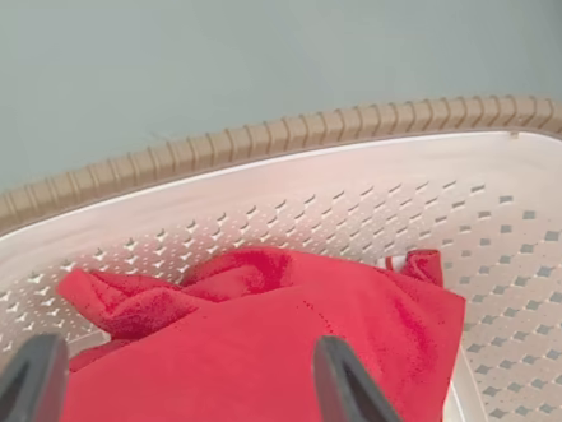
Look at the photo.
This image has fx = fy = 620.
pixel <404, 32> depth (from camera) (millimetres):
451
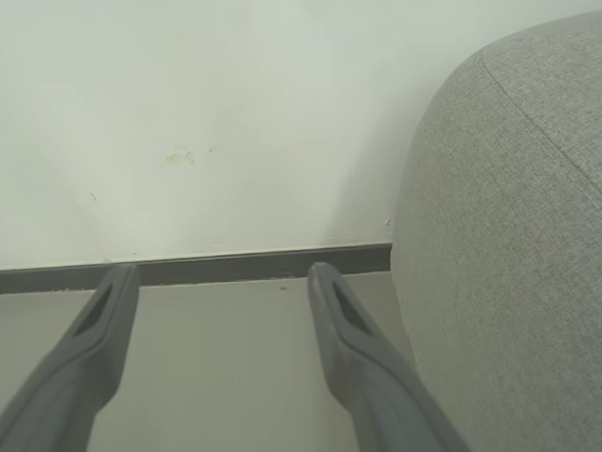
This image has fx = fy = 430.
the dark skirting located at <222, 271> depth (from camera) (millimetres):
602
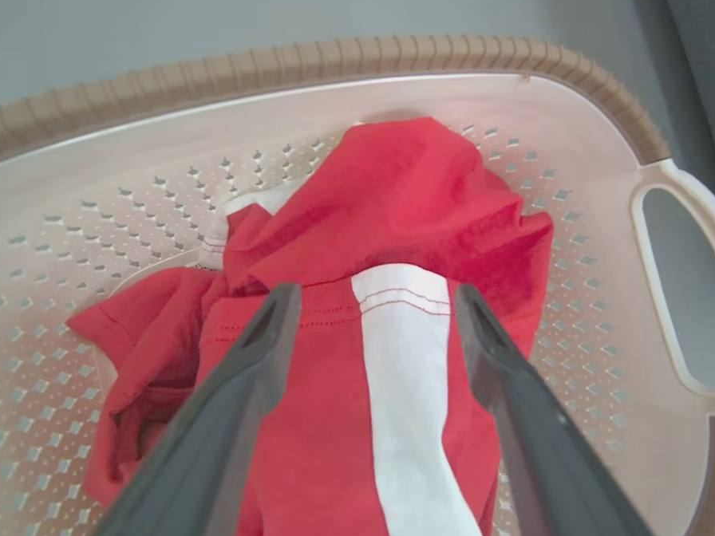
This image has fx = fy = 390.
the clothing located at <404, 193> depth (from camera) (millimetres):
152
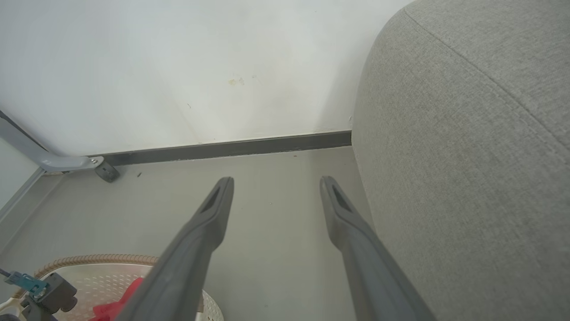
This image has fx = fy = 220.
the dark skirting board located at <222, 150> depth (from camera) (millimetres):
598
